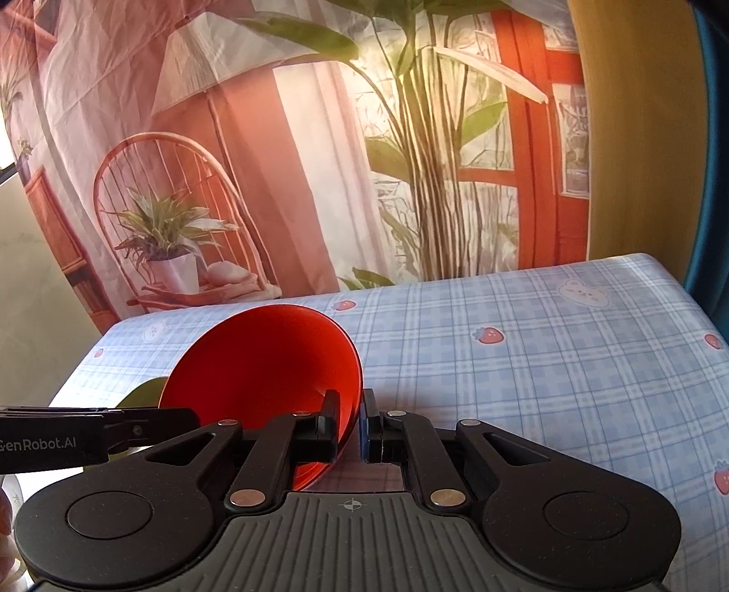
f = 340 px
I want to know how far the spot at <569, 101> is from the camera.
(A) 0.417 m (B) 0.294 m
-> B
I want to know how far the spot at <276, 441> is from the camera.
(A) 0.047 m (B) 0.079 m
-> B
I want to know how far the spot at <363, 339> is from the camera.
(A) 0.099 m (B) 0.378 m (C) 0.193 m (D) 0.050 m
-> B
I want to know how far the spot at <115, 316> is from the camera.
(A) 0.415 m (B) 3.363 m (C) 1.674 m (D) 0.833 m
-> D
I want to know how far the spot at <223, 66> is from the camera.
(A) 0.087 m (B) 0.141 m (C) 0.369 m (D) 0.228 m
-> C
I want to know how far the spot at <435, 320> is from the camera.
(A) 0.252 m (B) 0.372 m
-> B
